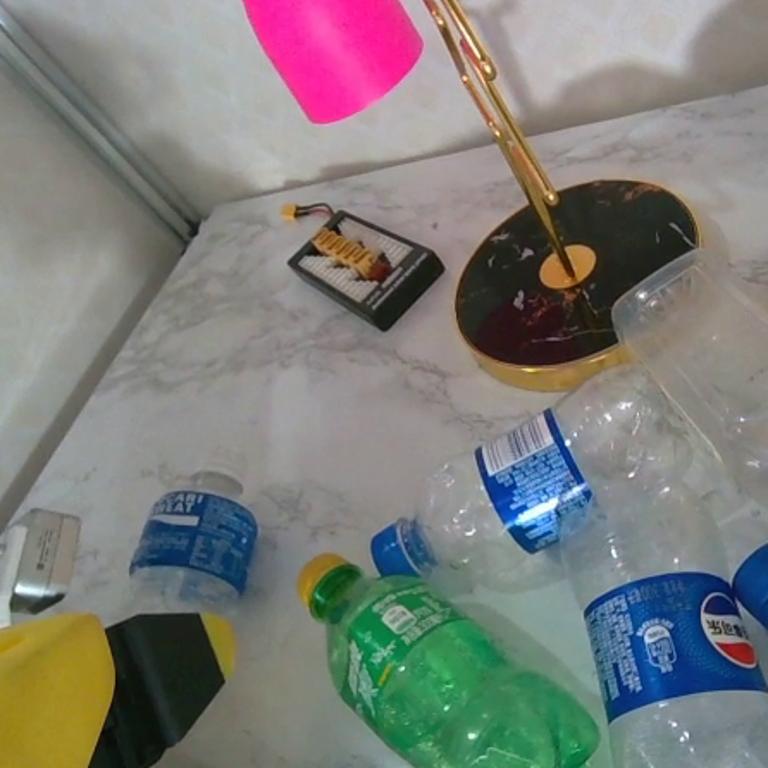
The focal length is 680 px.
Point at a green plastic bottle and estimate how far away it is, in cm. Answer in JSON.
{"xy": [439, 681], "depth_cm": 25.7}
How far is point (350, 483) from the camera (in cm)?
41.9
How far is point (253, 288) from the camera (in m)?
0.611
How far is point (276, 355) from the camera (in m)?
0.534
